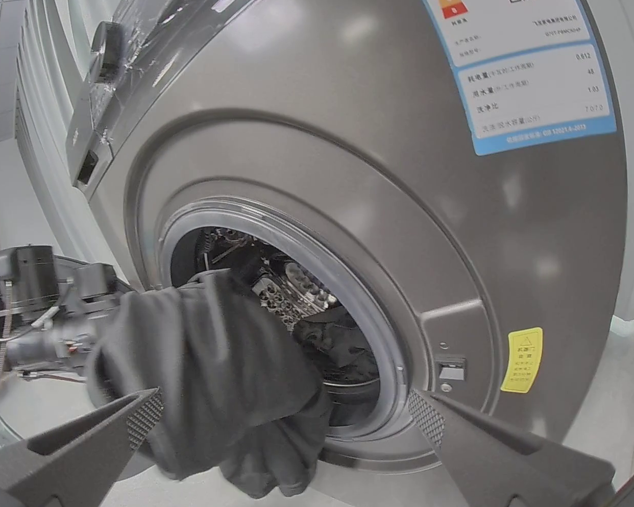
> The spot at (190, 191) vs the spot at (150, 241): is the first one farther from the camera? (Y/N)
N
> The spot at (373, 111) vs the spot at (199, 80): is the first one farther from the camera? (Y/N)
N
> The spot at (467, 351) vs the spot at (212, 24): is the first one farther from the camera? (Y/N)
Y
